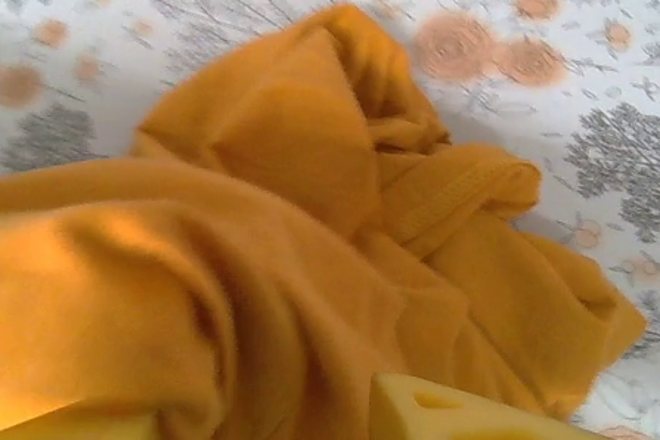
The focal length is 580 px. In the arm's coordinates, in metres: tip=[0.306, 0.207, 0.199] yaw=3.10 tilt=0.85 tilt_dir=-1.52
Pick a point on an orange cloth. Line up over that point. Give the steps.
Orange cloth: pixel (294, 241)
Going straight down, the gripper lands at: (277, 403)
Offset right in the image ≈ 0.002 m
Offset up in the image ≈ 0.036 m
Image right, in the arm's axes = (cos(yaw), sin(yaw)) = (cos(3.10), sin(3.10)) = (-0.999, 0.042)
Image up, in the arm's axes = (-sin(yaw), cos(yaw)) = (-0.042, -0.999)
Move = offset right × image right + offset up × image up = 0.002 × (-0.999, 0.042) + 0.036 × (-0.042, -0.999) = (-0.004, -0.036) m
Goal = tip + move = (0.306, 0.207) + (-0.004, -0.036) = (0.302, 0.171) m
Length of the move = √((-0.004)² + (-0.036)²) = 0.036 m
Lined up before moving (within 0.02 m)? 0.036 ≥ 0.02, so no
